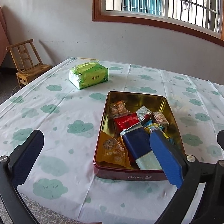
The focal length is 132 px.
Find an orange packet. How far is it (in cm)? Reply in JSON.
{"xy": [112, 149], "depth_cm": 23.7}
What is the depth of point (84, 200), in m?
0.172
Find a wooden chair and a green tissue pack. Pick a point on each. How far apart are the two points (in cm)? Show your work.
Wooden chair: at (26, 68), depth: about 150.9 cm
Green tissue pack: at (88, 75), depth: about 48.2 cm
Gap in the image plane: about 91.1 cm
Depth gap = 150.9 - 48.2 = 102.7 cm
Distance = sqrt(gap in the image plane^2 + depth gap^2) = sqrt(91.1^2 + 102.7^2) = 137.3 cm
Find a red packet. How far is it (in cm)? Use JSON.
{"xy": [126, 121], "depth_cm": 29.6}
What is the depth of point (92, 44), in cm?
139.0
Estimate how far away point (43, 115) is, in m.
0.360
